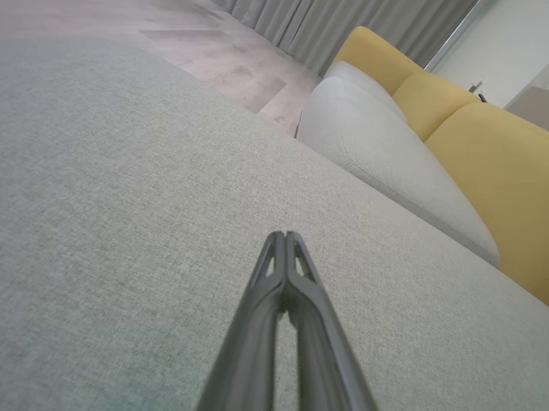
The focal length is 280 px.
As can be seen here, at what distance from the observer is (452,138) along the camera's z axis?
4.416 feet

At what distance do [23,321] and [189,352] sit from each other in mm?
69

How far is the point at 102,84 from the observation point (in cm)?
25.9

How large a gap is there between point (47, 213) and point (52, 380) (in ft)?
0.27

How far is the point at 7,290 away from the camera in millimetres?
114

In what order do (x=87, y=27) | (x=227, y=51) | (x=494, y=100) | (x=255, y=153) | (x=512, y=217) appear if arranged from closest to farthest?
(x=255, y=153), (x=512, y=217), (x=87, y=27), (x=494, y=100), (x=227, y=51)

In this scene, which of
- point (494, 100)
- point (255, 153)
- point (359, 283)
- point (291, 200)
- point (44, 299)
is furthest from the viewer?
point (494, 100)

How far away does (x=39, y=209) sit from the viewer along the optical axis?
0.472ft

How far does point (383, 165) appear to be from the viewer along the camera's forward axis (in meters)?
0.65

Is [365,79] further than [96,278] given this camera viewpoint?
Yes

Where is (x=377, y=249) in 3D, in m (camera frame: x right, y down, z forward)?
(0.101, 0.044, 0.270)

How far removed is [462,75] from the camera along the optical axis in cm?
224.6

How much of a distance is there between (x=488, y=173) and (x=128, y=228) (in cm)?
121.1

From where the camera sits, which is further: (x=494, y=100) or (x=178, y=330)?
(x=494, y=100)

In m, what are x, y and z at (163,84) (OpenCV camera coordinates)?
(-0.124, -0.135, 0.319)

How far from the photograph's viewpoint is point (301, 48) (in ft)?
10.88

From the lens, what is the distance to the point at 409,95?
2.16m

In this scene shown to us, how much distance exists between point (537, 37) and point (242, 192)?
2408mm

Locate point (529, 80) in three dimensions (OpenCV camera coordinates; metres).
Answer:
(1.436, -0.707, 1.497)

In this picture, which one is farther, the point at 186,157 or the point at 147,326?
the point at 186,157

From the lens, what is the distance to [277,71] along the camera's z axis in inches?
94.16

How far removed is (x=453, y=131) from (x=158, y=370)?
1.63 metres

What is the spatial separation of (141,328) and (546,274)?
0.91 meters
